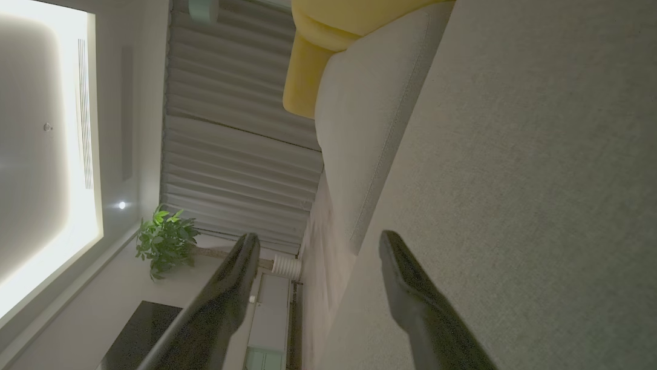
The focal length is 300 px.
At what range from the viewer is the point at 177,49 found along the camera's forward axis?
352.9 centimetres

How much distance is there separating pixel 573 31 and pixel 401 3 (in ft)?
2.085

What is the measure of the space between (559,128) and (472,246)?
89mm

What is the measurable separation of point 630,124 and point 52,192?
10.994 ft

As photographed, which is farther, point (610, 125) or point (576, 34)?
point (576, 34)

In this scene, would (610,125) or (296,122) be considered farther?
(296,122)

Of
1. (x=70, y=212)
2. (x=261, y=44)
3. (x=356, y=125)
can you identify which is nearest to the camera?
(x=356, y=125)

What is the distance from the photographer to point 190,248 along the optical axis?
11.989 ft

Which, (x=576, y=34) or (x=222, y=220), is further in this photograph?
(x=222, y=220)

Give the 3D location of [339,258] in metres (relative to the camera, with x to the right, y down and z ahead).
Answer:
(0.075, 0.517, 2.069)

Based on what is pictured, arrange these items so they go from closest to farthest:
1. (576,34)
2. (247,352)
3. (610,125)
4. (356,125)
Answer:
(610,125), (576,34), (356,125), (247,352)

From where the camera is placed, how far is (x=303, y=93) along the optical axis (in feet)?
9.440

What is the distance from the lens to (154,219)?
11.484ft

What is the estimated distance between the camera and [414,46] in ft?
1.958

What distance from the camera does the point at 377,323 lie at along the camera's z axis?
12.52 inches

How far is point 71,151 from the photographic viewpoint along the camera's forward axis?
251.8 cm

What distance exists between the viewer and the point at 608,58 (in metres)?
0.156

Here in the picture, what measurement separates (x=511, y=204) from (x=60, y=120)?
322.0 cm

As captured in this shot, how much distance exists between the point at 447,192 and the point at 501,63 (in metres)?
0.106

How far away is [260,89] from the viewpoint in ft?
12.261

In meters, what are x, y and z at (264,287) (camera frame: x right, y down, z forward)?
(-0.695, 1.100, 3.093)

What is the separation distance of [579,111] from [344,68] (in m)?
1.322

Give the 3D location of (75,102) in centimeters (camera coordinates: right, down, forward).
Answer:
(-215.7, -70.8, 247.8)
